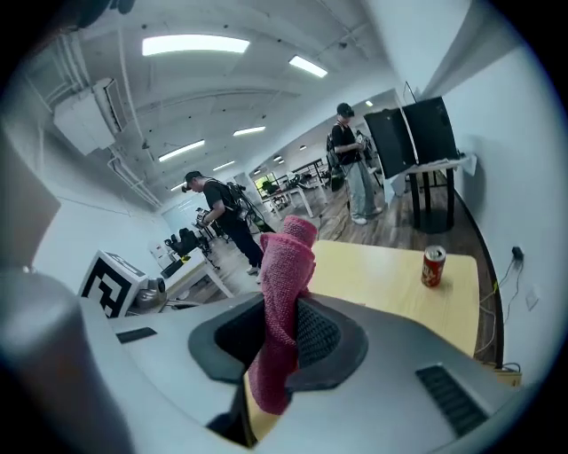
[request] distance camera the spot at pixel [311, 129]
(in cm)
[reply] 414.8
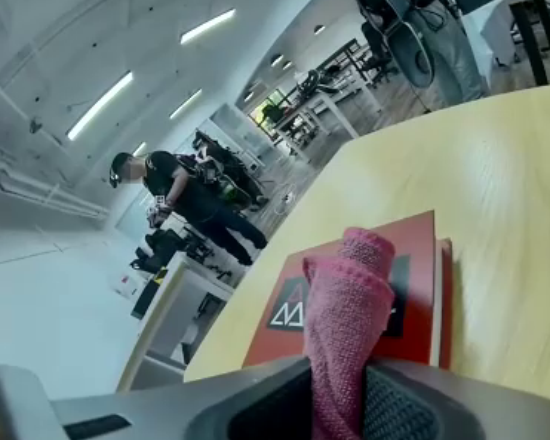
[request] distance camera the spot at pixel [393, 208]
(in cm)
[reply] 22.1
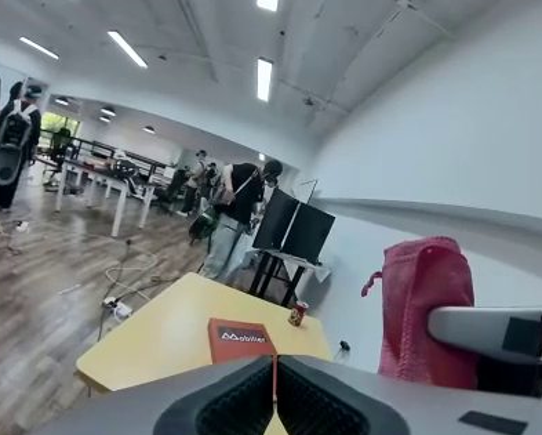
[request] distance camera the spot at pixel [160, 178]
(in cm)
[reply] 496.3
